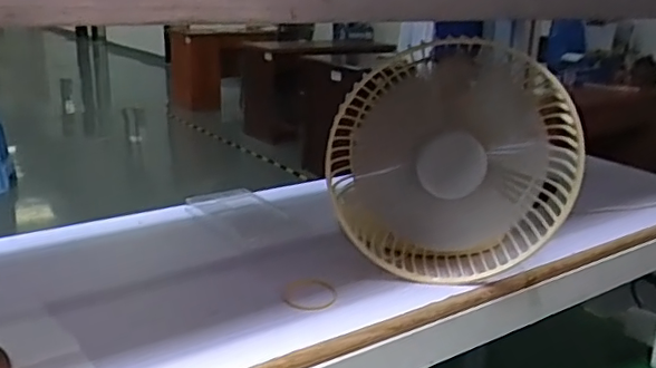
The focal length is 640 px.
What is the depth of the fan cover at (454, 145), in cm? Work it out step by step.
Opposite edges: (326, 158), (586, 158)
Physical size ≈ 21.9 cm
Apparent size = 586 − 326 = 260 px
Distance = focal length × physical size / apparent size = 640 × 21.9 / 260 = 53.9 cm
